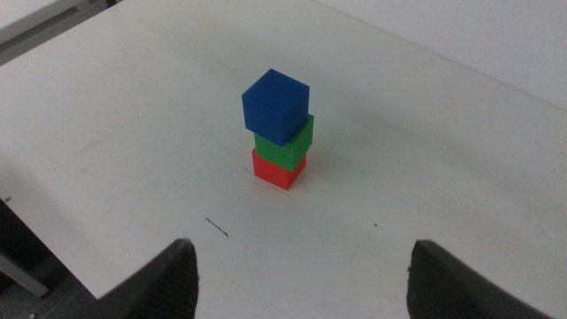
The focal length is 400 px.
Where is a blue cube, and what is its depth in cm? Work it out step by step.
Location: (276, 97)
Endpoints: (246, 91), (305, 122)
Size in pixels = √((305 - 246)² + (122 - 91)²) = 67 px
Real size ≈ 7.4 cm
Depth = focal length × real size / size in pixels = 400 × 7.4 / 67 = 44.2 cm
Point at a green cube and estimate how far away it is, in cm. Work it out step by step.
Location: (286, 155)
Endpoints: (261, 157), (311, 138)
Size in pixels = √((311 - 261)² + (157 - 138)²) = 53 px
Real size ≈ 6.4 cm
Depth = focal length × real size / size in pixels = 400 × 6.4 / 53 = 48.3 cm
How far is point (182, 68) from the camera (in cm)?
65.3
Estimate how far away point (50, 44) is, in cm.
69.2
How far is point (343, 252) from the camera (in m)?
0.456
